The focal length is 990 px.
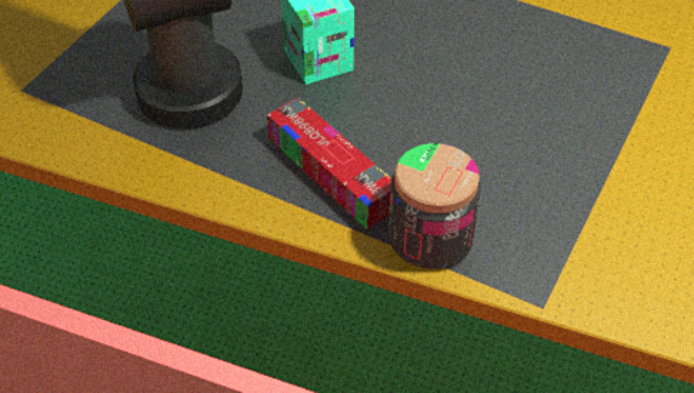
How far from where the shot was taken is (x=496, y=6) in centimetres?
126.6

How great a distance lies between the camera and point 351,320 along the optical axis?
1937 millimetres

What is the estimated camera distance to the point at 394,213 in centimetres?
95.8

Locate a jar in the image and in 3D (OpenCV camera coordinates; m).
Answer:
(433,206), at (0.080, 0.009, 0.918)

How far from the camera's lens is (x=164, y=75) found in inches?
43.06

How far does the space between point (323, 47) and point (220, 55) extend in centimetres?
12.1

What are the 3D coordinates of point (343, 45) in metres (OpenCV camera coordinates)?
(-0.004, -0.176, 1.148)

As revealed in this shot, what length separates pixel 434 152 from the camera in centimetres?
95.8

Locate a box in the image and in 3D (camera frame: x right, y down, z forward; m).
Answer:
[317, 29], at (-0.033, -0.189, 1.114)

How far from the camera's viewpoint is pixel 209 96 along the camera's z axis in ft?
3.62

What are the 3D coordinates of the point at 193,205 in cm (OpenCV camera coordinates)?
(-16.3, 0.9, 104.6)

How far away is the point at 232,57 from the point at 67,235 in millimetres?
1062

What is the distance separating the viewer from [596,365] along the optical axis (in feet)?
6.15

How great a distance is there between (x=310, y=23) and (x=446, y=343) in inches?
37.72

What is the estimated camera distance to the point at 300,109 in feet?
3.56
